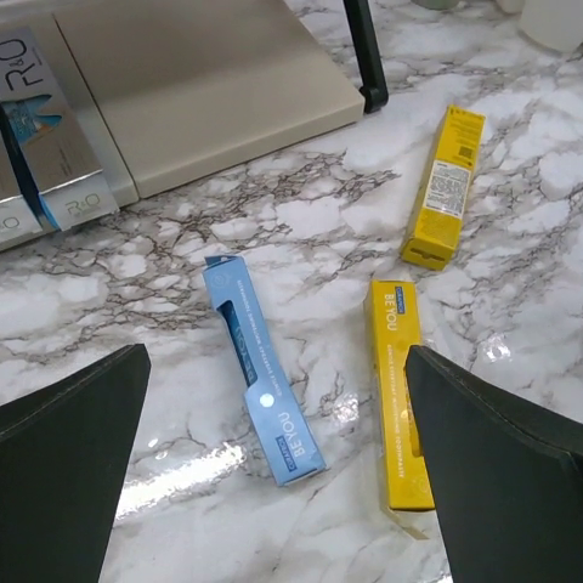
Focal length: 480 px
Toward the light blue carton at <293, 454>, does the yellow Curaprox toothpaste carton at <430, 243> need to move up or down in the image?
Down.
Are the parallel jaws to the left of the yellow Curaprox toothpaste carton at <430, 243>?
Yes.
Where the light blue carton at <293, 454> is the reference, is the yellow Curaprox toothpaste carton at <430, 243> right or left of it in the photo?
Right.
Would the gripper fingertips overshoot the yellow Curaprox toothpaste carton at <430, 243> given a forward move of 0.15 metres?
No.
